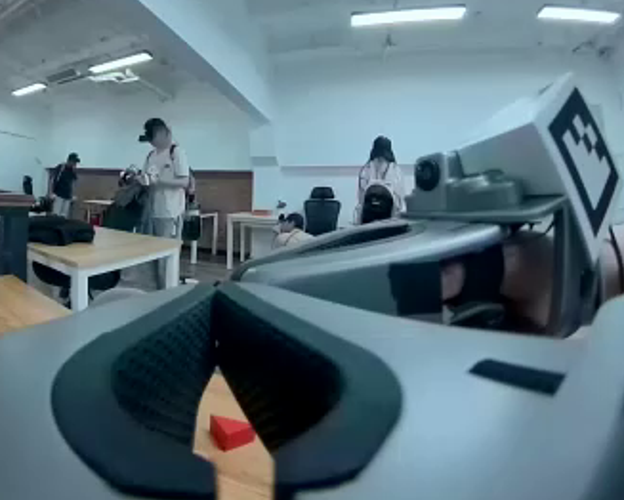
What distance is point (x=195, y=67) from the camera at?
I'd say 6.5 feet.
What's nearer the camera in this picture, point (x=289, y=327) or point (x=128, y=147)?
Point (x=289, y=327) is closer to the camera.
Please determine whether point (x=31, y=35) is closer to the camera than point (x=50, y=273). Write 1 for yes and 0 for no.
0
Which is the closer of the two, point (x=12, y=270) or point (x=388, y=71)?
Point (x=12, y=270).
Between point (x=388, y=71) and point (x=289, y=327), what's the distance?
The distance is about 16.0 feet.
